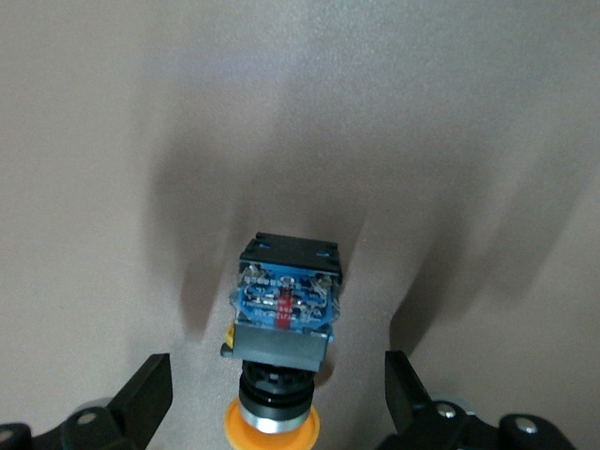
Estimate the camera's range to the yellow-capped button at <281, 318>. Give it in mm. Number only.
121
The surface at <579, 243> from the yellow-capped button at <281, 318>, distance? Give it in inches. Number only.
4.4
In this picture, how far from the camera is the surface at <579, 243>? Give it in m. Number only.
0.132
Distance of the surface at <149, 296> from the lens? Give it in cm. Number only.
15.9
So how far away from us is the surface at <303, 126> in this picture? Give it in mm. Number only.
130
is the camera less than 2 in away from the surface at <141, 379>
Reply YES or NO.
NO
